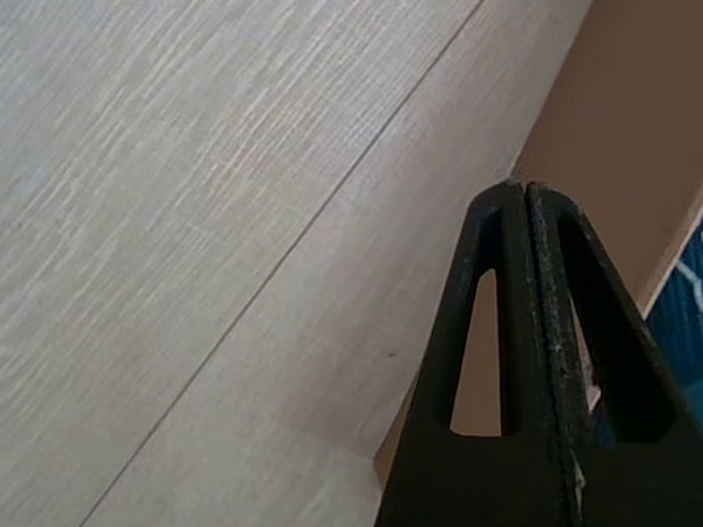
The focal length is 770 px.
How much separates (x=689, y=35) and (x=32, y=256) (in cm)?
27.7

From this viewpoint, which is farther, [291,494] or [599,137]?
[291,494]

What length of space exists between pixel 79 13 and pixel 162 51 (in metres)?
0.032

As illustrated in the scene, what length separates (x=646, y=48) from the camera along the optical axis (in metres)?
0.266

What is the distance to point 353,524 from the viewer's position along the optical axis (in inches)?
16.96

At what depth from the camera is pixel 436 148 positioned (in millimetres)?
331

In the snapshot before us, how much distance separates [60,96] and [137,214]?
0.182ft

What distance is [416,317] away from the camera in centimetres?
36.7

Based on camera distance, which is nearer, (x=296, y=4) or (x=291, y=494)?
(x=296, y=4)

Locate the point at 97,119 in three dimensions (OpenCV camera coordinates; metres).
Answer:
(-0.099, -0.058, 0.318)

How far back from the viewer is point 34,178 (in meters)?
0.327

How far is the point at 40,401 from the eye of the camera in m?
0.373

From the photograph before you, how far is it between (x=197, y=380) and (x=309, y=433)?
0.063 m

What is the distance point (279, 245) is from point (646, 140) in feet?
0.544

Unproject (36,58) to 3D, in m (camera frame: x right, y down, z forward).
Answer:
(-0.118, -0.078, 0.306)

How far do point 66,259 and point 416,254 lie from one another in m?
0.151

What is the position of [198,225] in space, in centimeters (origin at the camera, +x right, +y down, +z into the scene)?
(-6.4, -1.6, 34.1)

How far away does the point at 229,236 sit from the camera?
1.126 feet

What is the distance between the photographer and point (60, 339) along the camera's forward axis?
0.360m

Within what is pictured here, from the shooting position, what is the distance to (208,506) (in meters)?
0.411
